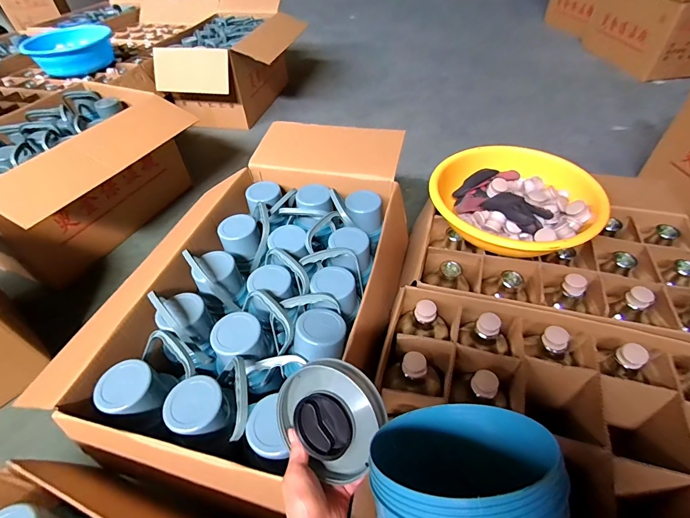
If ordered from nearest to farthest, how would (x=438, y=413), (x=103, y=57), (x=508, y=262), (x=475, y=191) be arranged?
1. (x=438, y=413)
2. (x=508, y=262)
3. (x=475, y=191)
4. (x=103, y=57)

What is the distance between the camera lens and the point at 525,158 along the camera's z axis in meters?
0.928

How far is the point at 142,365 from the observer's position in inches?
23.92

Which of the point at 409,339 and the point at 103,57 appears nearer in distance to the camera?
the point at 409,339

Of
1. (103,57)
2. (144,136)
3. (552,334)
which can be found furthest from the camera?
(103,57)

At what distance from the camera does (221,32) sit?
1936mm

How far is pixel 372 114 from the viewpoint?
2.043m

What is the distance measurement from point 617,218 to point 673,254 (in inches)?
5.80

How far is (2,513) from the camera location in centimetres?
47.3

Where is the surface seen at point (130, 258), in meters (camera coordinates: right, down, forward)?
(-0.784, -0.003, 1.335)

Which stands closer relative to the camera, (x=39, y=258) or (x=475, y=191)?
(x=475, y=191)

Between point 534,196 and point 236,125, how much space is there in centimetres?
159.1

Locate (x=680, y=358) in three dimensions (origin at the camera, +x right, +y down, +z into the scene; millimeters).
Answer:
(605, 180, 652)

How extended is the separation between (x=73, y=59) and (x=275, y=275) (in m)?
1.757

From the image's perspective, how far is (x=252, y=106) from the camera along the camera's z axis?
198.0 centimetres

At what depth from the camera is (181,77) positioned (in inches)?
70.42

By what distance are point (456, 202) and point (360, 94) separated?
4.656 feet

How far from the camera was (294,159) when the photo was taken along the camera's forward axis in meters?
1.111

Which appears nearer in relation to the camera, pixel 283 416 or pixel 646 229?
pixel 283 416

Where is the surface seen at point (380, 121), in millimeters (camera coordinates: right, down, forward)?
(194, -760, 2013)

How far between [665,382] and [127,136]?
159.0cm

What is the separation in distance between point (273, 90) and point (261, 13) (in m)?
0.436

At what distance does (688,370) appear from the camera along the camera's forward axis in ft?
2.128
